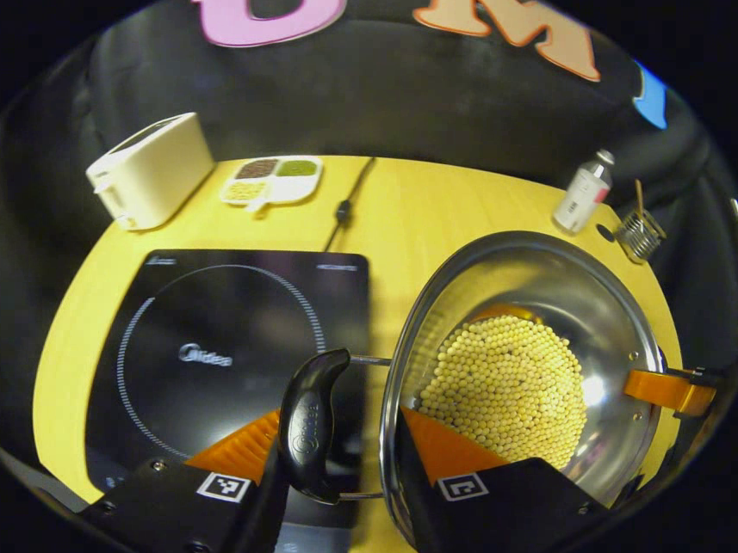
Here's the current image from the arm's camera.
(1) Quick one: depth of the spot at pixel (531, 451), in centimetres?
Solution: 13.1 centimetres.
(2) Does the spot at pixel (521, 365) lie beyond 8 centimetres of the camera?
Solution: Yes.
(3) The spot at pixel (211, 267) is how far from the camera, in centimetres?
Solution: Roughly 23.7 centimetres from the viewpoint.
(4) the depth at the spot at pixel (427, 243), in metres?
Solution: Depth: 0.341 metres.
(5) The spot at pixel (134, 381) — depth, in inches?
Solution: That's 6.1 inches.
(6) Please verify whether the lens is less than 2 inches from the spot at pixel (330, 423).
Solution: No.
